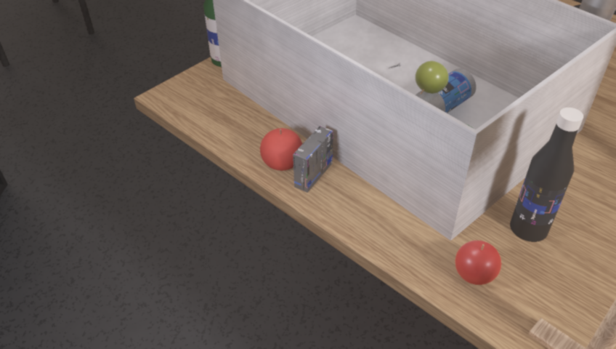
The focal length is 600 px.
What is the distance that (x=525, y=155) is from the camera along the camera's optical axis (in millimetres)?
982

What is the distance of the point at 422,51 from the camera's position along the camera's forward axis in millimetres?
1327

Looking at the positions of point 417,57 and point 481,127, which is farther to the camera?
point 417,57

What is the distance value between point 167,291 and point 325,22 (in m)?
0.844

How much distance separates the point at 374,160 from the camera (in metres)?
0.993

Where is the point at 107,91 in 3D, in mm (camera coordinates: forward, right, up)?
(2326, -780, 321)

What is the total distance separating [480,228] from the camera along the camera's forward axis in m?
0.960

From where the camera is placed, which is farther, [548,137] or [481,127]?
[548,137]

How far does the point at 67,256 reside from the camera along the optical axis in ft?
5.730

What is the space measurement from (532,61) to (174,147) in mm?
1311

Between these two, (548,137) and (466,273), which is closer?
(466,273)

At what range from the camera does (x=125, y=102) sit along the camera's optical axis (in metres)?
2.275

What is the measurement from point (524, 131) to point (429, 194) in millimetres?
172

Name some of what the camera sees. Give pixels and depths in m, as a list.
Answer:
- bottle [547,180]: 0.850 m

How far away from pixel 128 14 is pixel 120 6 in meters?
0.087

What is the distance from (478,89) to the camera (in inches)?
48.19

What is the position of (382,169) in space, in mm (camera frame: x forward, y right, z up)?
(988, 123, 9)

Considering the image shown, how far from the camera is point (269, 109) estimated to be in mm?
1178
